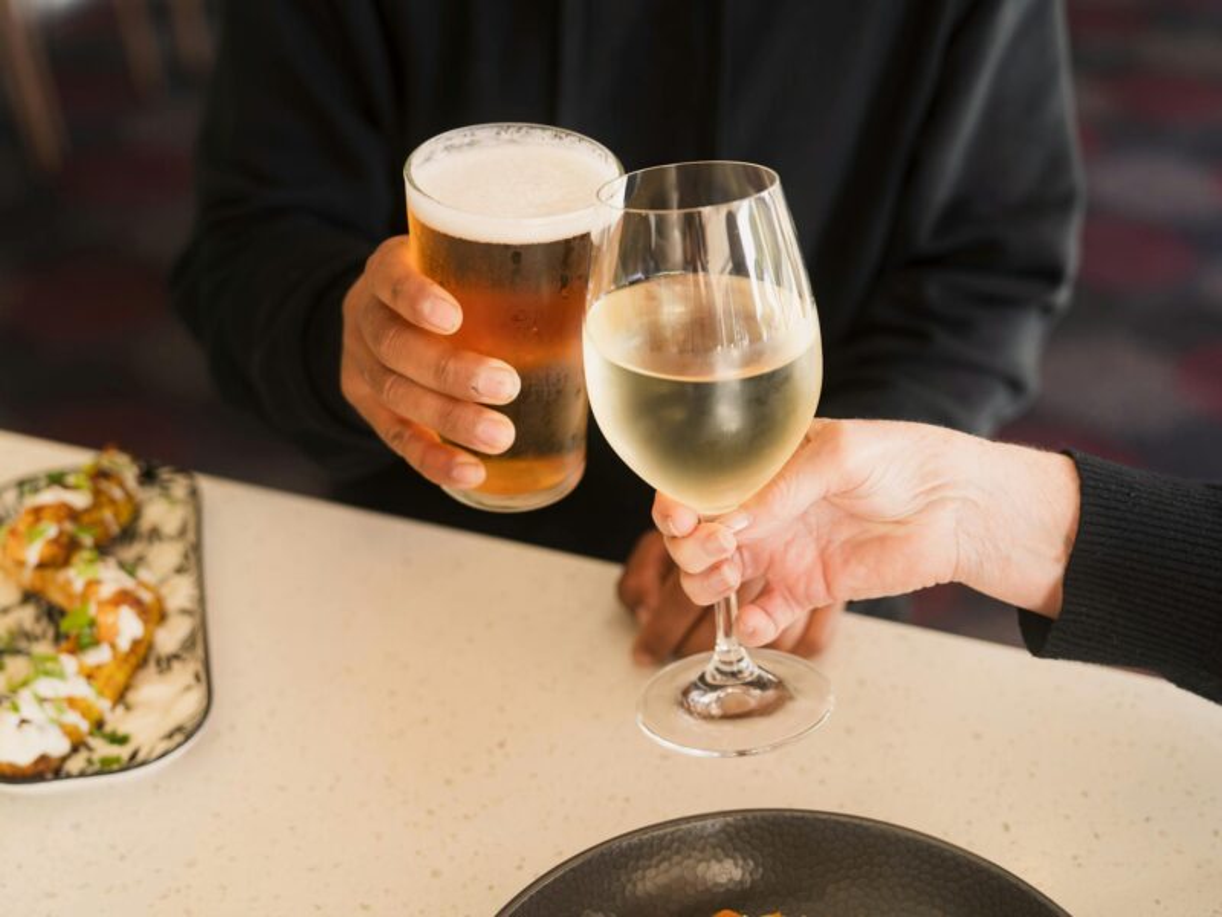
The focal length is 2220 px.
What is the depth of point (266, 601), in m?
1.031
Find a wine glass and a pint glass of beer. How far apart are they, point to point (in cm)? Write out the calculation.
Wine glass: at (706, 405), depth ≈ 79.8 cm
Pint glass of beer: at (517, 283), depth ≈ 85.0 cm
Offset across the image ≈ 8.5 cm
Depth offset = 85.0 - 79.8 = 5.2 cm
Total distance = √(offset across the image² + depth offset²) = √(8.5² + 5.2²) = 10.0 cm
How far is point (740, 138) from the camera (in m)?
1.194
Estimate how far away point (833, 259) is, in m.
1.246
